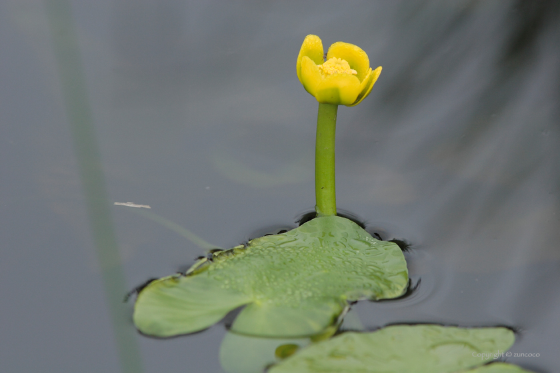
Judging true size, the larger of the lily pad located at (277, 284) and the small leaf fragment on water located at (131, 204) is the lily pad.
The longest side of the green stem located at (326, 160) is approximately four centimetres.
